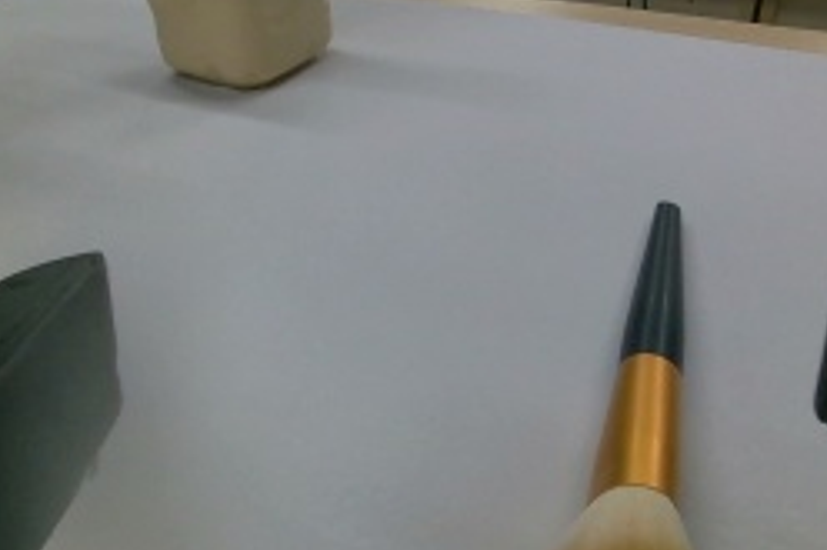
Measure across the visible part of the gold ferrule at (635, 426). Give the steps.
Physical size ~ 1.5 cm
Endpoints: (609, 425), (675, 430)
Apparent size = sqrt((675 - 609)**2 + (430 - 425)**2) = 66 px
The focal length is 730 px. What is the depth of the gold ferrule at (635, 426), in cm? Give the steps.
Depth = focal length * physical size / apparent size = 730 * 1.5 / 66 = 16.6 cm
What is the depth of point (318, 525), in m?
0.174
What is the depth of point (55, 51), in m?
0.474
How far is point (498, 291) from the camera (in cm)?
24.3
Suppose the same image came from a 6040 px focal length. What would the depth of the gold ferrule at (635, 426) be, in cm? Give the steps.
Depth = focal length * physical size / apparent size = 6040 * 1.5 / 66 = 137.3 cm
